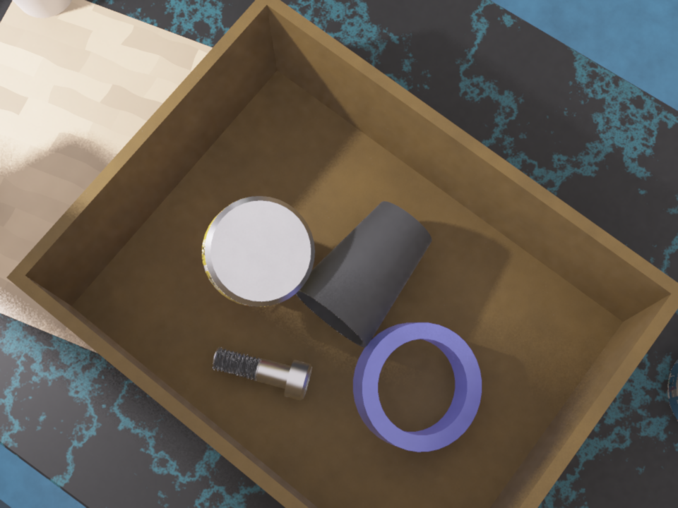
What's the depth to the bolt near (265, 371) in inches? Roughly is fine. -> 29 inches.
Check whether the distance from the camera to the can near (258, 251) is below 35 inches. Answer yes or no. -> Yes.
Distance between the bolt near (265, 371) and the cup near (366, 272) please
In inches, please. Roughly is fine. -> 5 inches.
